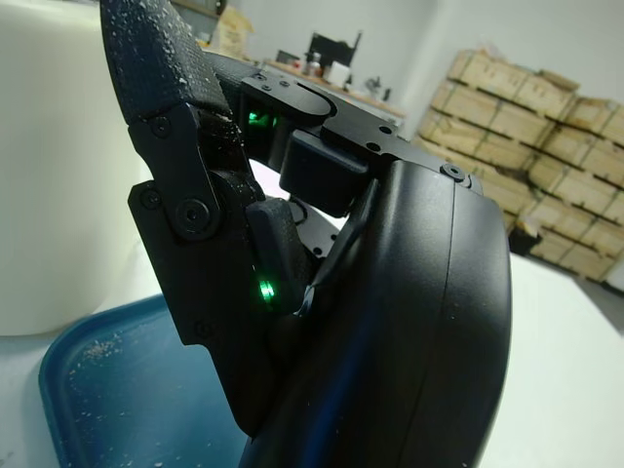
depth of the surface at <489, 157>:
302.0 cm
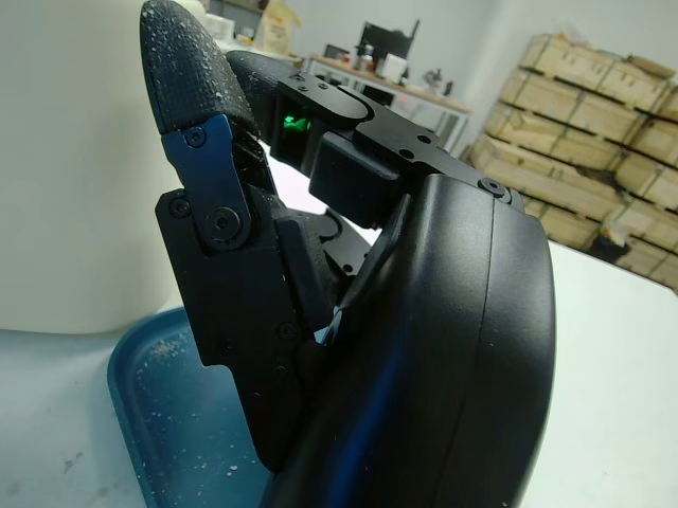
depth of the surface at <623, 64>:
244.2 cm
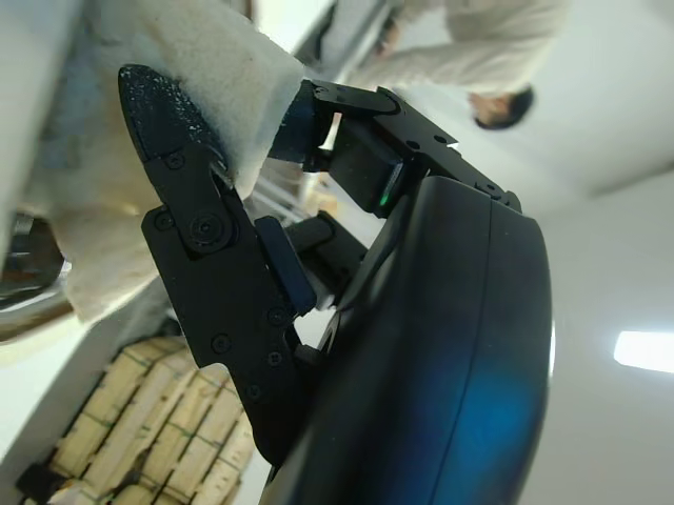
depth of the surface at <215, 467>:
294.8 cm
